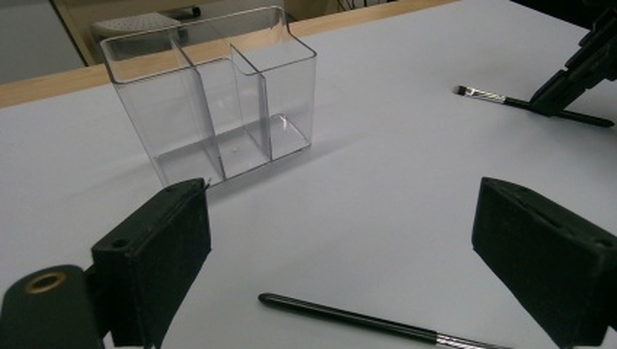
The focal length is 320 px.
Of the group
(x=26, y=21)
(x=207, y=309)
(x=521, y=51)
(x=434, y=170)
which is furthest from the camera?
(x=26, y=21)

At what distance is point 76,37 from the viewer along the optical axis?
1.14 meters

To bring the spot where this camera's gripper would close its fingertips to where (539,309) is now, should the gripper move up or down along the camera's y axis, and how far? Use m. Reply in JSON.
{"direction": "down", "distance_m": 0.025}

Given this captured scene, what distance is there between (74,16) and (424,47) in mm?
1268

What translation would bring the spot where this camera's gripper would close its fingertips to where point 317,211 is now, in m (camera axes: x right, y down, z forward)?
(-0.003, 0.021, 0.121)

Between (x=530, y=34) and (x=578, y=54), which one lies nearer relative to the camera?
(x=578, y=54)

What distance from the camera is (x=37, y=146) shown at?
0.28 meters

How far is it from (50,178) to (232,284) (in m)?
0.18

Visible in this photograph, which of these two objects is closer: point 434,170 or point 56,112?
point 434,170

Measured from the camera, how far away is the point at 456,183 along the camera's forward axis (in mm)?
255

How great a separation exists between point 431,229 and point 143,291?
0.20 m

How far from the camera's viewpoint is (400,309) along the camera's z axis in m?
0.19

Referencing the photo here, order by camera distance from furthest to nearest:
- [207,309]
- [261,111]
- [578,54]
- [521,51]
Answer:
1. [521,51]
2. [578,54]
3. [261,111]
4. [207,309]

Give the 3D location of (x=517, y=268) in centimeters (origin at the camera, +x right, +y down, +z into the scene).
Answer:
(5.3, 2.4, 7.8)

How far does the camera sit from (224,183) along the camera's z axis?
0.25 m

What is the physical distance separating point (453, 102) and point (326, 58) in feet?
0.52

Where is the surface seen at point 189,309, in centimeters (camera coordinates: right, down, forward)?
(-6.9, 7.9, 18.3)

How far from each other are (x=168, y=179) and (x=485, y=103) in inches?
12.61

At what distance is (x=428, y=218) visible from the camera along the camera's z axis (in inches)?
9.10

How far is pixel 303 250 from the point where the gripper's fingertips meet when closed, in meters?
0.11

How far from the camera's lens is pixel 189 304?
0.18 metres

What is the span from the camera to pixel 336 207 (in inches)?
9.33

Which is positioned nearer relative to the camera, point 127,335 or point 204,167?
point 127,335

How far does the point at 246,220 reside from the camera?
0.744 ft

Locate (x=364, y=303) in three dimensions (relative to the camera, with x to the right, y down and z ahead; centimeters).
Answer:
(3.4, 7.7, 18.8)

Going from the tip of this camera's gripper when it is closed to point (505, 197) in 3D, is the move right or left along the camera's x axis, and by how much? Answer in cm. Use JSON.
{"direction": "right", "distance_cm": 4.0}

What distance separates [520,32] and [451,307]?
1.533 feet
